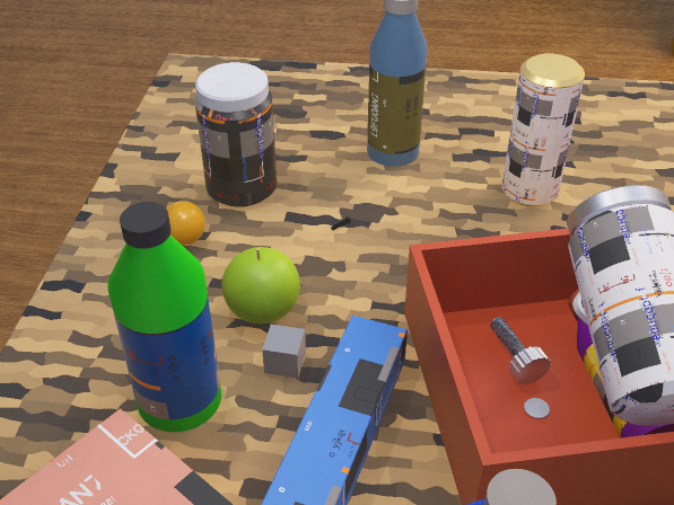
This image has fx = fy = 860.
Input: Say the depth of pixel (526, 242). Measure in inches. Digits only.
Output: 26.3
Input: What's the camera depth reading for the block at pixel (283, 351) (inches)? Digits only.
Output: 25.3
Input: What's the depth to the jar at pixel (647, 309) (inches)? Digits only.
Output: 20.9
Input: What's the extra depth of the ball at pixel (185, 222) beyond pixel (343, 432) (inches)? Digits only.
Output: 6.7
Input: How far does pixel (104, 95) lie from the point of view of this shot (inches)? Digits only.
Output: 83.2
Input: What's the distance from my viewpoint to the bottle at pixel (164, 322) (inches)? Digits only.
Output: 21.5
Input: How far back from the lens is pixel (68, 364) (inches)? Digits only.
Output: 26.3
